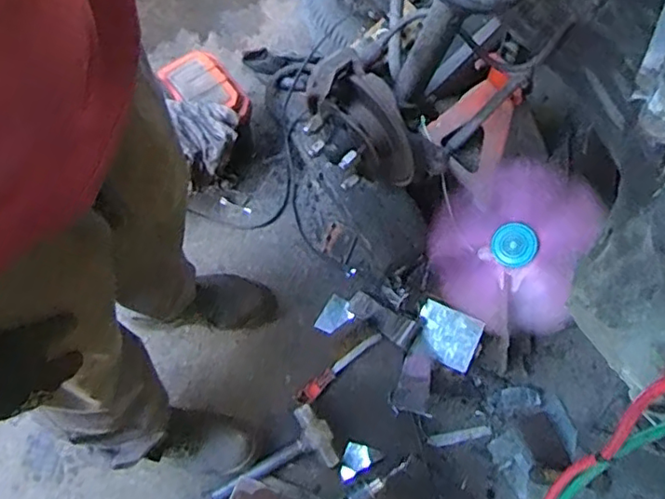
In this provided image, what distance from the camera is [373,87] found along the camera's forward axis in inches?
33.58

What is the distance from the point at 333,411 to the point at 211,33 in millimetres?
1016

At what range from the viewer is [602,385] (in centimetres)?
120.6

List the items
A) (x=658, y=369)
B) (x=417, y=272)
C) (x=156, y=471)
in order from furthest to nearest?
1. (x=417, y=272)
2. (x=156, y=471)
3. (x=658, y=369)

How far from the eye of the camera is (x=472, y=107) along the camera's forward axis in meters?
1.230

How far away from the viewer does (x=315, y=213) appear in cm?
136.0

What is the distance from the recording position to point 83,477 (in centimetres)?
115.8

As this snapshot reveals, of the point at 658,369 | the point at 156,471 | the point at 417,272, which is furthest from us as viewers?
the point at 417,272

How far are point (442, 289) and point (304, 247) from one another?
12.68 inches

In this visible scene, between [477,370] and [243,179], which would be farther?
[243,179]

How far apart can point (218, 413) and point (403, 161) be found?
638 millimetres

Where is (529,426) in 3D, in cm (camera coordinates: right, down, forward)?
(39.2, 35.3, 118.1)

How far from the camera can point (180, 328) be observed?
49.71 inches

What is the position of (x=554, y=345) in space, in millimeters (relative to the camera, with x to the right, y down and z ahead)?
(470, 204, 1256)

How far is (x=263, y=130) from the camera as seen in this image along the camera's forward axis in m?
1.436

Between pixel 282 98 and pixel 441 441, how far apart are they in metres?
0.883

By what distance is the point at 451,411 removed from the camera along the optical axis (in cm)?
119.1

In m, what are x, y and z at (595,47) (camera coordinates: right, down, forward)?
(0.354, -0.271, 0.798)

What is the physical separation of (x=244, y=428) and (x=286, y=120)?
67.8 centimetres

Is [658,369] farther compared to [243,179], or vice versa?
[243,179]

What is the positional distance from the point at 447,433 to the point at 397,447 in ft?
0.340

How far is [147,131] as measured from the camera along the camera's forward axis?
65.3cm
